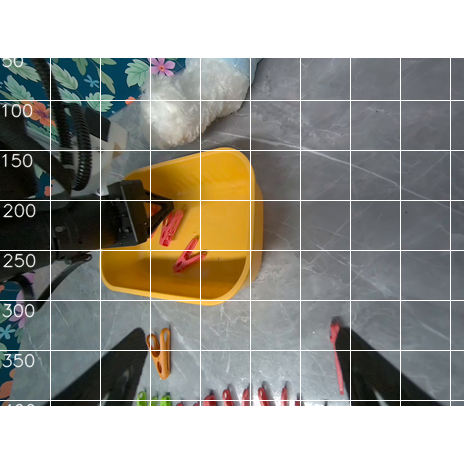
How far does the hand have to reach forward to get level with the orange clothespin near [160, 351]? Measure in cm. 10.7
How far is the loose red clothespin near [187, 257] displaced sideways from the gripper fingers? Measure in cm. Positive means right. -7.2
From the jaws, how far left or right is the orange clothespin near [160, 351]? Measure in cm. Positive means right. -10.4
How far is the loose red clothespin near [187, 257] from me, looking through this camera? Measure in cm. 29.1
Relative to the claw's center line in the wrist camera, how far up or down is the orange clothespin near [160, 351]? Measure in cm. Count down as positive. 17.6
